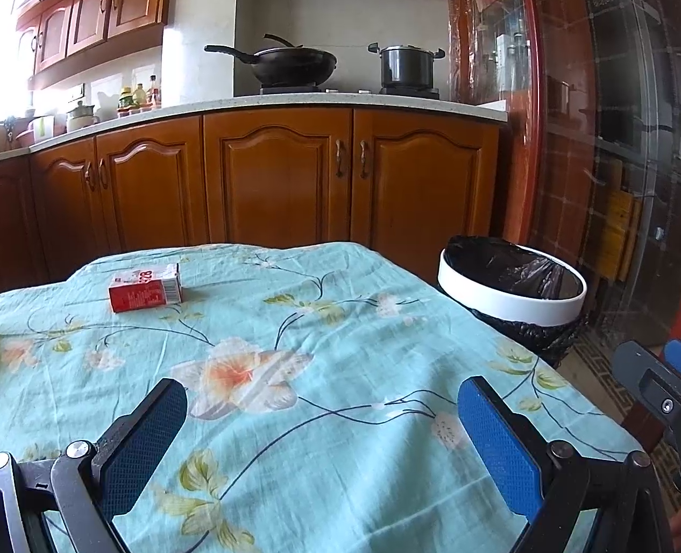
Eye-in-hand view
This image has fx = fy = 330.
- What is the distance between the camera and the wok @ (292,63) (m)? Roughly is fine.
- That's 0.95 m.
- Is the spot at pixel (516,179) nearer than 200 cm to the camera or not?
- Yep
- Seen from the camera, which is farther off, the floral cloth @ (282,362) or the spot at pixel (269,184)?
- I think the spot at pixel (269,184).
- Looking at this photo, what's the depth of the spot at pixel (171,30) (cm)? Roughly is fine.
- The camera is 96 cm from the spot at pixel (171,30).
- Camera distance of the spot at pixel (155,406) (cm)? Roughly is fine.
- 8 cm from the camera.
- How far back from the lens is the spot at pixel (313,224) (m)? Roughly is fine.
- Around 0.99 m.
